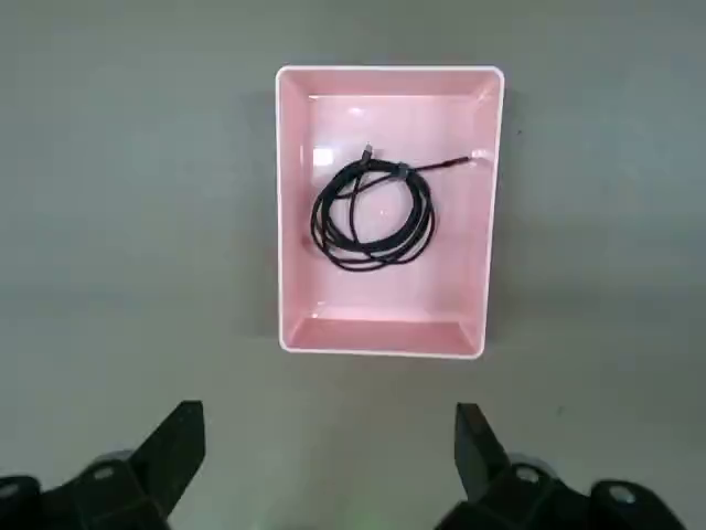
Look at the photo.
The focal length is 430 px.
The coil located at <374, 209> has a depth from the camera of 57.8 centimeters.
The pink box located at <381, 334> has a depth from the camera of 56.6 centimeters.
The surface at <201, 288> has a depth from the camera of 61.3 centimeters.
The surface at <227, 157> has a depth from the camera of 57.4 centimeters.
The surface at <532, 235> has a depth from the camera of 57.0 centimeters.
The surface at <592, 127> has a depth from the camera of 53.8 centimeters.
